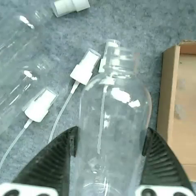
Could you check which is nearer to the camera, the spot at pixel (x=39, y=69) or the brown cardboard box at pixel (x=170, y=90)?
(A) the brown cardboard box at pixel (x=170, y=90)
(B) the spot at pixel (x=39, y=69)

A

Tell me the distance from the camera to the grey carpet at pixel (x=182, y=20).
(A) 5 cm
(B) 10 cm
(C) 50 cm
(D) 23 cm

D

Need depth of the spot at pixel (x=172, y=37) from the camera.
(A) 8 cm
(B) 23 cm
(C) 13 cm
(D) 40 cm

B

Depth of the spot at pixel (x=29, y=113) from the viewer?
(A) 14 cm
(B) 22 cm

B

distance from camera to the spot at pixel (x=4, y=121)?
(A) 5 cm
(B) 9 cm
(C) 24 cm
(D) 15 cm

C

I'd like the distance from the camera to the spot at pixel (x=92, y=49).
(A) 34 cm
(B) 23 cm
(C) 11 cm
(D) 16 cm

B

